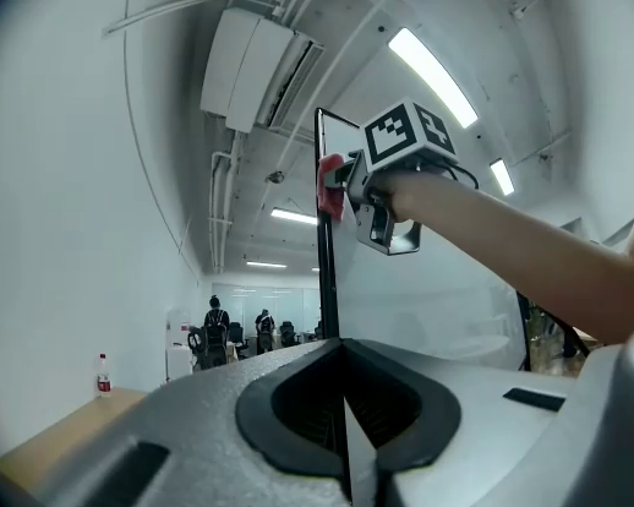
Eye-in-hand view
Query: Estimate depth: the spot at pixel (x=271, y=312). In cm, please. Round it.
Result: 436 cm
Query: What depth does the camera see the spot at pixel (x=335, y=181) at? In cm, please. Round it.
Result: 26 cm
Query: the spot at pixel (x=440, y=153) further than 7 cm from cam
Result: Yes
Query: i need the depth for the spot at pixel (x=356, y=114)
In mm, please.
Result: 1894 mm
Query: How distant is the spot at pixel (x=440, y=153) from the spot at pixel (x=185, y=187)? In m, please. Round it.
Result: 2.78 m
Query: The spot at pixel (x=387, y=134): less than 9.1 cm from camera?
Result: No
